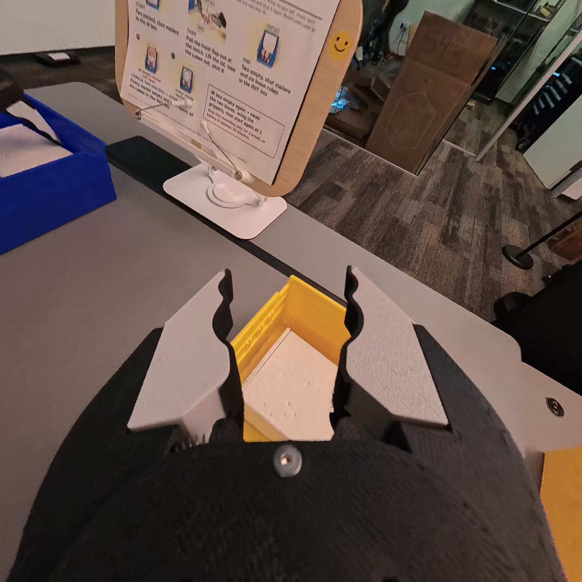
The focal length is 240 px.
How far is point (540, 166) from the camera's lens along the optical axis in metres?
3.138

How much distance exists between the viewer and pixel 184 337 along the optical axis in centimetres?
8.6

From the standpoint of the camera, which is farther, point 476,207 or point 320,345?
point 476,207

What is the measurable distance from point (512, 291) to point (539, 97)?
157.96 inches

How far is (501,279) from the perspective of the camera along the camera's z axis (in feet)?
5.812

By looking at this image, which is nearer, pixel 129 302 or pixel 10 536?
pixel 10 536

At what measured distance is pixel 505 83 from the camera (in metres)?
4.255

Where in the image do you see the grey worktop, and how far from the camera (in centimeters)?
(110,268), 37.8 centimeters

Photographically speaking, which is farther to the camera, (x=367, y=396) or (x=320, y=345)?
(x=320, y=345)

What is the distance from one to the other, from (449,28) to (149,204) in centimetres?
244.3

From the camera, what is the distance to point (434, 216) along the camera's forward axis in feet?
6.724

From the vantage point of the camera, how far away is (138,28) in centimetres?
33.3

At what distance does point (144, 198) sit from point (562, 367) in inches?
39.99

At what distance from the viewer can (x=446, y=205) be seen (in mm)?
2201

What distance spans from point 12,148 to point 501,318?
1.041m

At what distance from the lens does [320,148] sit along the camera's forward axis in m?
2.272

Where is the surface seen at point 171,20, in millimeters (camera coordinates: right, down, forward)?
(-153, -346, 312)

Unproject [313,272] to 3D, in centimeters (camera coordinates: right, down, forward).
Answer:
(4.3, -3.5, 46.6)

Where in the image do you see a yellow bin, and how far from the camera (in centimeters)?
[308,302], 32.6 centimeters

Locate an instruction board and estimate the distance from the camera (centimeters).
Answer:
(239, 78), 30.9 centimeters
